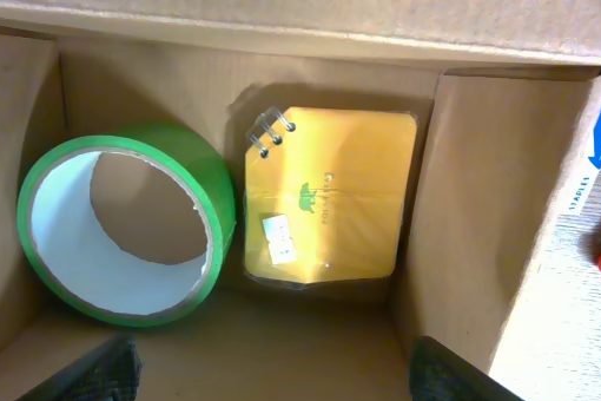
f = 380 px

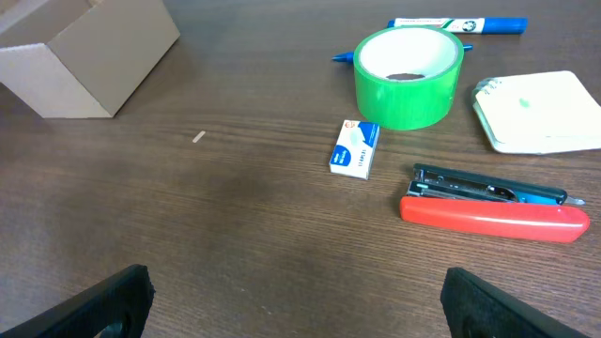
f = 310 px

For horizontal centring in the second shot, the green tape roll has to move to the left.
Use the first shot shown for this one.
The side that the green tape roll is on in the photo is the left.
